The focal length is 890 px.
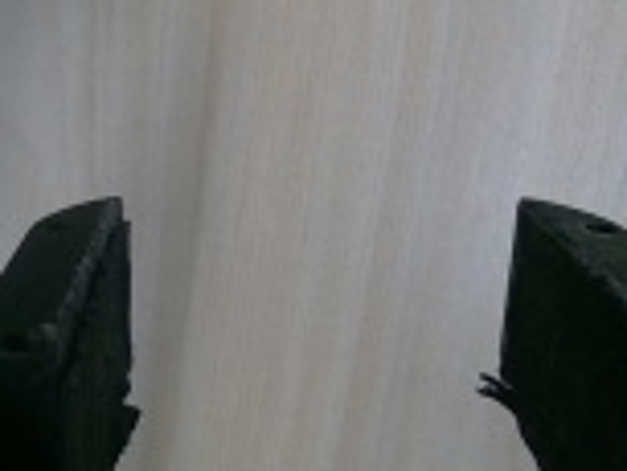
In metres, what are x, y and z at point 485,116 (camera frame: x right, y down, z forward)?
(0.042, -0.030, 0.224)

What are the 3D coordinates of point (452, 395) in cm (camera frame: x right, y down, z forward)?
(3.5, 4.1, 23.5)

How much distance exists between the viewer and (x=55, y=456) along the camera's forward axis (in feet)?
0.236

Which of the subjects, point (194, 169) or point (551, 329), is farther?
point (194, 169)

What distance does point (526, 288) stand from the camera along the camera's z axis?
101mm

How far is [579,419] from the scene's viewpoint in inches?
3.51

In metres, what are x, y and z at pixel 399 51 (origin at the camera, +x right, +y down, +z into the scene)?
(0.021, -0.046, 0.220)

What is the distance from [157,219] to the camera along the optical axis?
22.4 centimetres

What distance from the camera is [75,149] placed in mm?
221

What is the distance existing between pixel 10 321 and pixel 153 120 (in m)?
0.149

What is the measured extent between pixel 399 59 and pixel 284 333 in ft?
0.246

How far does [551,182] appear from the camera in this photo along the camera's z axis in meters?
0.228

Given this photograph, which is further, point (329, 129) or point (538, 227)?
point (329, 129)

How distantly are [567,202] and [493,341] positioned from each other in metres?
0.040

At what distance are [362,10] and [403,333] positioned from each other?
82 mm

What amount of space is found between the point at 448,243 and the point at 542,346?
0.132 metres

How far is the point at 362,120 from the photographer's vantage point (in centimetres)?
22.3

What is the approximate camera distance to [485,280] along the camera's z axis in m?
0.231

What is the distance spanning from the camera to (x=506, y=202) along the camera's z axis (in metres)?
0.228

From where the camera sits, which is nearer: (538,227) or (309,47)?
(538,227)
